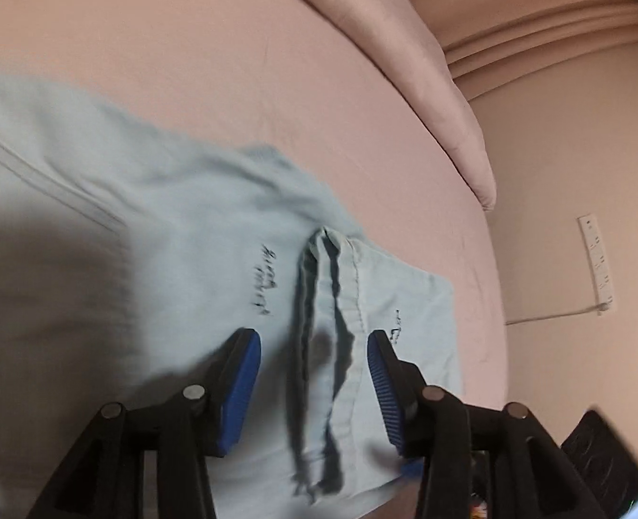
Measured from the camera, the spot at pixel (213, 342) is 0.114 metres away.
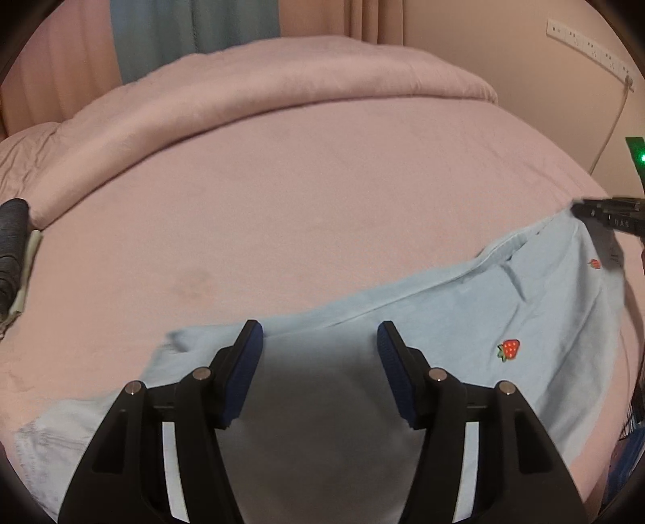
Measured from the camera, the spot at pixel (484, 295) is 0.151 metres away.
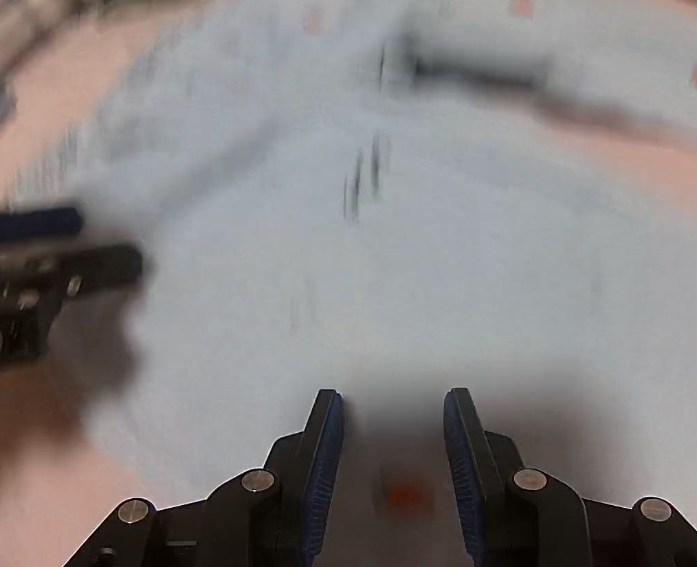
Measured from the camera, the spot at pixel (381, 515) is 0.110 metres away.
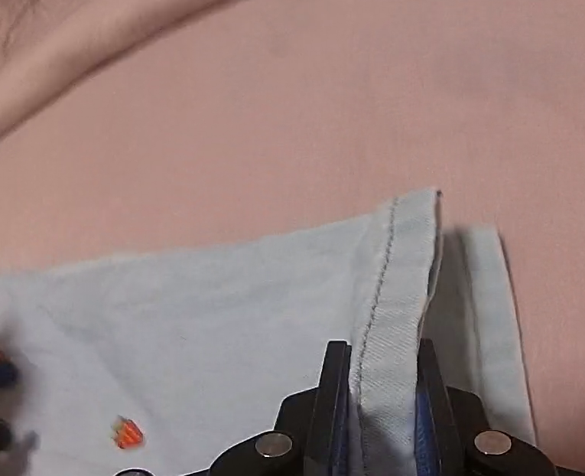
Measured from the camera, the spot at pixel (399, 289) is 0.130 metres away.
